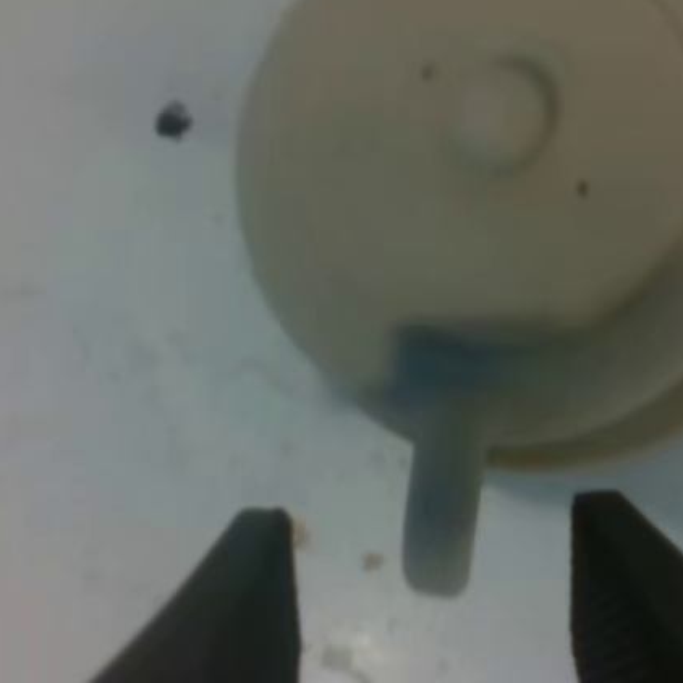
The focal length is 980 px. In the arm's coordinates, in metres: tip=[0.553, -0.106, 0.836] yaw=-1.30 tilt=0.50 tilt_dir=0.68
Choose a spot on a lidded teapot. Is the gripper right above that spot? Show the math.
Lidded teapot: pixel (512, 148)
Where the gripper would land: (439, 505)
Gap right in the image ~ 0.013 m
Gap up in the image ~ 0.050 m
Image right, in the arm's axes = (cos(yaw), sin(yaw)) = (cos(-1.30), sin(-1.30)) = (0.267, -0.964)
Image up, in the arm's axes = (-sin(yaw), cos(yaw)) = (0.964, 0.267)
Move = gap right * image right + gap up * image up = 0.013 * (0.267, -0.964) + 0.050 * (0.964, 0.267) = (0.052, 0.001) m
Goal = tip + move = (0.553, -0.106) + (0.052, 0.001) = (0.605, -0.105) m
Length of the move = sqrt(0.052**2 + 0.001**2) = 0.052 m
Lined up (within 0.02 m)? 0.052 >= 0.02, so no
